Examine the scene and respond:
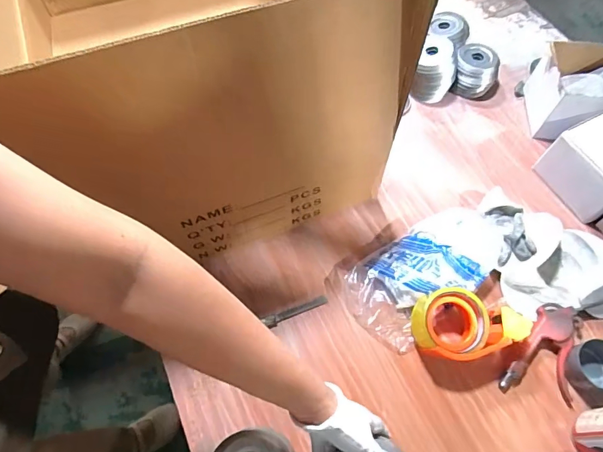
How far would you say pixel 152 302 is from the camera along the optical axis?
320 mm

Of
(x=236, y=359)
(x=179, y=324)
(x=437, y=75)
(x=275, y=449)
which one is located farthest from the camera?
(x=437, y=75)

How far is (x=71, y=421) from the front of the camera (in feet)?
4.003

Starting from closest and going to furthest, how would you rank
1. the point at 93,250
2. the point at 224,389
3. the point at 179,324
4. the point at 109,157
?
the point at 93,250 → the point at 179,324 → the point at 109,157 → the point at 224,389

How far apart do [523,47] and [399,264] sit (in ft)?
2.477

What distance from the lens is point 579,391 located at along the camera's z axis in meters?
0.580

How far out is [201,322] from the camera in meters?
0.336

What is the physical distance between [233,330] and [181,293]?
56 millimetres

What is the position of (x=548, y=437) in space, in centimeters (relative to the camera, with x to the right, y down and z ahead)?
(33.3, 28.5, 55.3)

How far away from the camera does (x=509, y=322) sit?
56.0 centimetres

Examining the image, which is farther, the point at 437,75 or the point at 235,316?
the point at 437,75

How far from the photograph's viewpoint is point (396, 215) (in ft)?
2.319

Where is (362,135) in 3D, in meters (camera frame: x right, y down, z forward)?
(0.080, -0.118, 0.545)

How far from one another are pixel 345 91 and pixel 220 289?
0.281 meters

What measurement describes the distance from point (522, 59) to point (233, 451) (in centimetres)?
107.5

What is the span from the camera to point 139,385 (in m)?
1.276

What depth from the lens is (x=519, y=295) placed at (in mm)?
639

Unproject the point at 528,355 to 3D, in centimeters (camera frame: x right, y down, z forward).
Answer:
(32.2, 18.4, 58.2)

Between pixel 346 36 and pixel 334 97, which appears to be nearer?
pixel 346 36

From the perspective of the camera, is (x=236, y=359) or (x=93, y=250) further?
(x=236, y=359)

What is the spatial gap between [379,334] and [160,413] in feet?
2.916

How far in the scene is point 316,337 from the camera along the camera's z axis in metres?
0.616

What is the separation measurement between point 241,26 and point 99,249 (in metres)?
0.230
